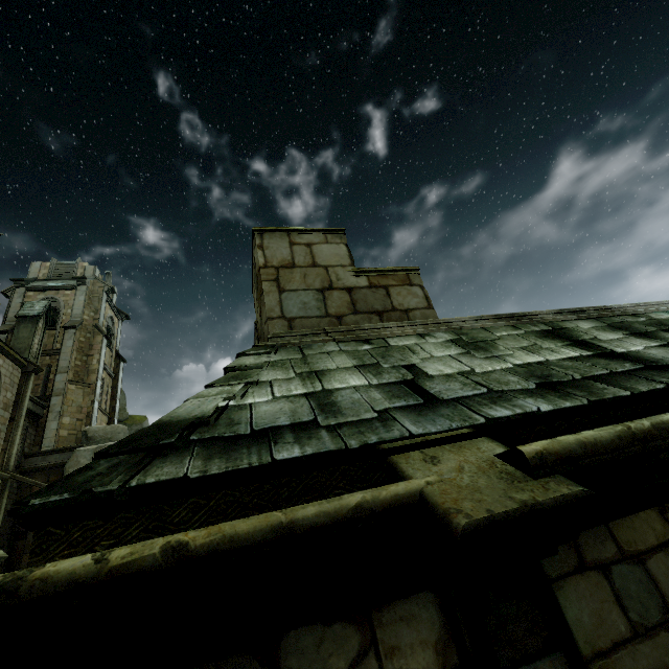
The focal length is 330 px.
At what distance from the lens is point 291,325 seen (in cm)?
390

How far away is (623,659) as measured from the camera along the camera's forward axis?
1.49m

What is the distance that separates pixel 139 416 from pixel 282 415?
118ft

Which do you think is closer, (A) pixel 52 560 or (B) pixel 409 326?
(A) pixel 52 560

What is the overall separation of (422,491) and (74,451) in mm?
25647

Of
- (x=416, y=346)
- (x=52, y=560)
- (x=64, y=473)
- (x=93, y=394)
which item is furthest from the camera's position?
(x=93, y=394)

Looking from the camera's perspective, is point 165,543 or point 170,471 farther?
point 170,471

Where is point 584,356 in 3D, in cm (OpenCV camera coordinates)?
(250, 22, 334)

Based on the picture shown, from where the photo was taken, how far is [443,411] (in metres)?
2.26

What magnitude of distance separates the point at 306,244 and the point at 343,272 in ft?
2.20

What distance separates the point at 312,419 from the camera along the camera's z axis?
7.14 ft

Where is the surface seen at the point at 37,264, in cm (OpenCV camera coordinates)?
(-2552, -596, 2870)

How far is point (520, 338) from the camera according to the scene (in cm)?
377

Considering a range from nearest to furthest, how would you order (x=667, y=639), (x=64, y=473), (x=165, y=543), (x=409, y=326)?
(x=165, y=543) → (x=667, y=639) → (x=409, y=326) → (x=64, y=473)

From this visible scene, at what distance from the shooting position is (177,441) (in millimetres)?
1869

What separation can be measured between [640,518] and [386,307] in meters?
3.01

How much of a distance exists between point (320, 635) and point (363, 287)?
3.59 meters

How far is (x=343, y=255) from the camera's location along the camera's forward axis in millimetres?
4684

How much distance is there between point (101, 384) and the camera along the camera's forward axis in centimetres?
2672

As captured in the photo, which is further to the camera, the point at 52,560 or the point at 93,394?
the point at 93,394

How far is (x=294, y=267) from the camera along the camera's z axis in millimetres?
4391

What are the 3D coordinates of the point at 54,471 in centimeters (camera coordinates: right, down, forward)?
(-1681, 826, 2011)

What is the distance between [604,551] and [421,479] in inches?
41.5
